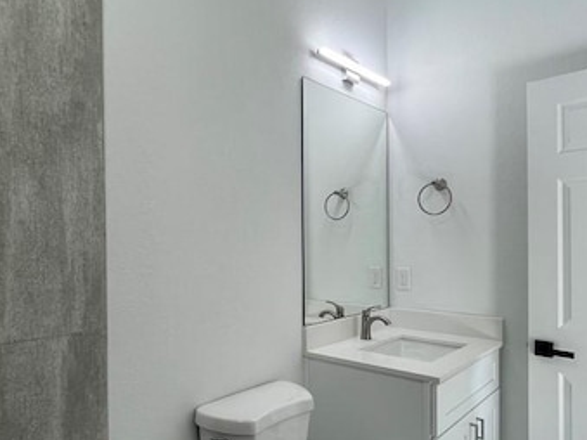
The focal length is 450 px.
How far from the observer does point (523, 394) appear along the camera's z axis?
2.05 meters

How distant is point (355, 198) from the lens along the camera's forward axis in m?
2.16

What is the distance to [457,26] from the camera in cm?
229

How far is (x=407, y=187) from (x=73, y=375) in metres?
1.86

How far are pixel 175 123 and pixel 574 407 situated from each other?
1.80m

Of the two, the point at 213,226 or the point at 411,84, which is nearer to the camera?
the point at 213,226

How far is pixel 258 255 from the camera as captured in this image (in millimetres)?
1603

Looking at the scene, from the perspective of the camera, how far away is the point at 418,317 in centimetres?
227

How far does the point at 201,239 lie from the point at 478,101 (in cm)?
152

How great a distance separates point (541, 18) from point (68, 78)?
198 cm

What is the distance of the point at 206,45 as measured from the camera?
4.73ft

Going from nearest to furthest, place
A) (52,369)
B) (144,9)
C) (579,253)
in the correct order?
(52,369), (144,9), (579,253)

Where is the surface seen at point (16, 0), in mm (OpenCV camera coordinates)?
(-573, -450, 874)

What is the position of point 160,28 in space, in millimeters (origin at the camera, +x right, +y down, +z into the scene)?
(-396, -553, 1285)

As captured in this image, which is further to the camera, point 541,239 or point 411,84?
point 411,84

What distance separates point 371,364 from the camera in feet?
5.34

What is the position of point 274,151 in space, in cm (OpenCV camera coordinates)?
(-9, -25, 171)

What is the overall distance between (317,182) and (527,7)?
46.7 inches

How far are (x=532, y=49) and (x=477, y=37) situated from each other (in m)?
0.25

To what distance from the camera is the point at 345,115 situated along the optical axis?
212cm

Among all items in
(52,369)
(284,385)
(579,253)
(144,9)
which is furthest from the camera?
(579,253)

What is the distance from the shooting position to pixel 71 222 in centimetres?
96

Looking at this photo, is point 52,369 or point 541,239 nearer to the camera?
point 52,369
